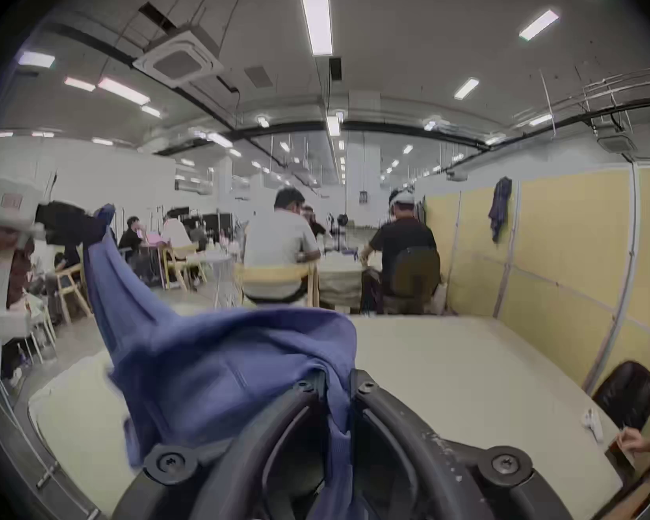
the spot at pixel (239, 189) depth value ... 7.37 m
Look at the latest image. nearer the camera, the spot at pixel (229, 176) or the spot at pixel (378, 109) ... the spot at pixel (378, 109)
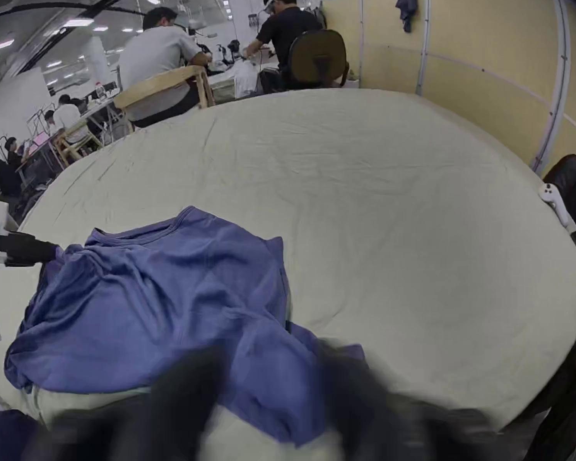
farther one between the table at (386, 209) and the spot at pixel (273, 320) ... the table at (386, 209)
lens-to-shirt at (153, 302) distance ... 0.21 m
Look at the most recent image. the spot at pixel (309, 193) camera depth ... 0.34 m
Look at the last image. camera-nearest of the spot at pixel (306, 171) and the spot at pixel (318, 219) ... the spot at pixel (318, 219)
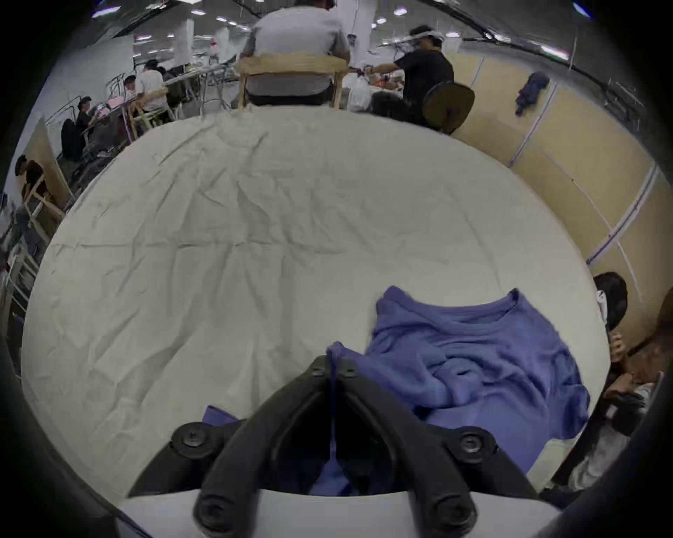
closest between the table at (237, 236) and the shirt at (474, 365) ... the shirt
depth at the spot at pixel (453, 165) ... 0.51 m
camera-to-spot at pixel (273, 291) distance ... 0.20 m
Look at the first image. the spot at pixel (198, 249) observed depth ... 3.54 m
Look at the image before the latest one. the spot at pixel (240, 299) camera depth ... 0.21 m
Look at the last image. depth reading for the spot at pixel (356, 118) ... 0.60 m
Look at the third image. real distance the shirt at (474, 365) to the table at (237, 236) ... 0.31 m
